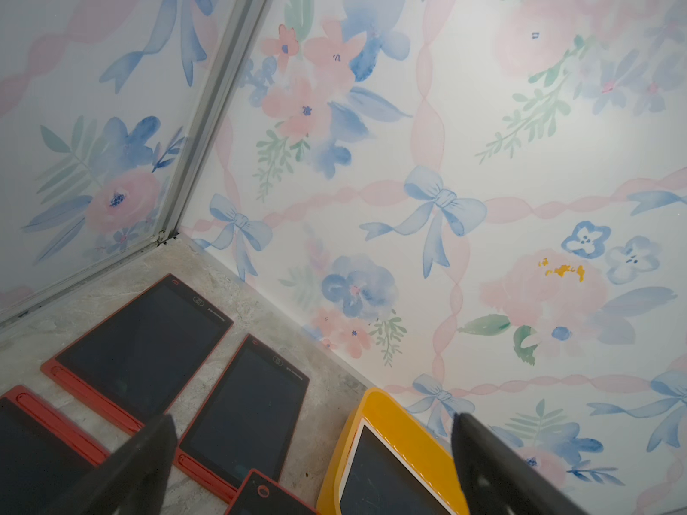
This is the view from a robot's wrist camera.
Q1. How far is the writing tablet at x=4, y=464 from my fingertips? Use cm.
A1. Approx. 36.1 cm

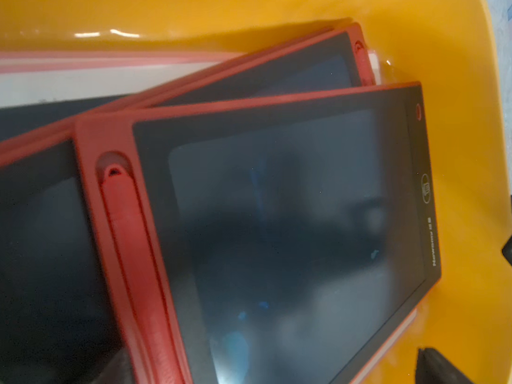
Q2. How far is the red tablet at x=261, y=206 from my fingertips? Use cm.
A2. Approx. 5.4 cm

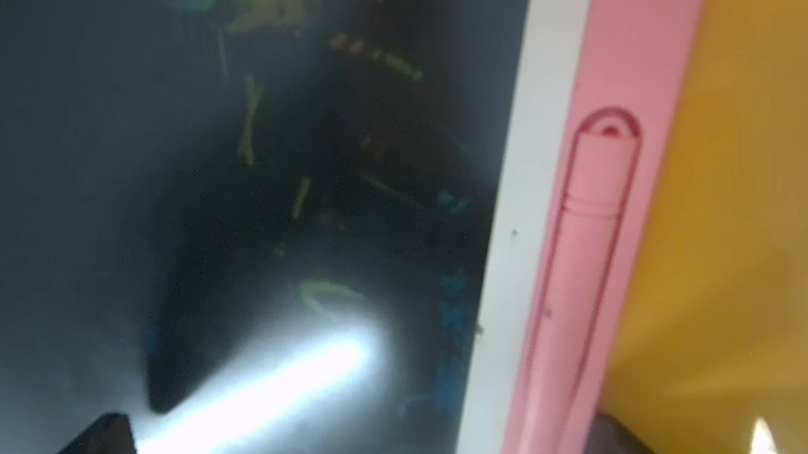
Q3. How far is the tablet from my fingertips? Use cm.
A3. Approx. 7.1 cm

